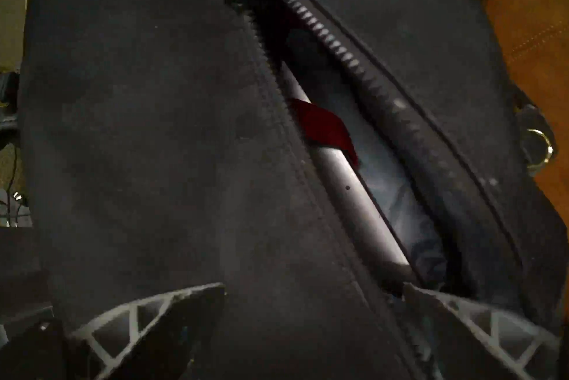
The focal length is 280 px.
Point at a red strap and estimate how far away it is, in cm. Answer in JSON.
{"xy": [324, 128], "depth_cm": 20.8}
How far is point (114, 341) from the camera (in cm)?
6.6
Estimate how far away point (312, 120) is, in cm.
20.6
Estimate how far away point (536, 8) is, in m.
0.270
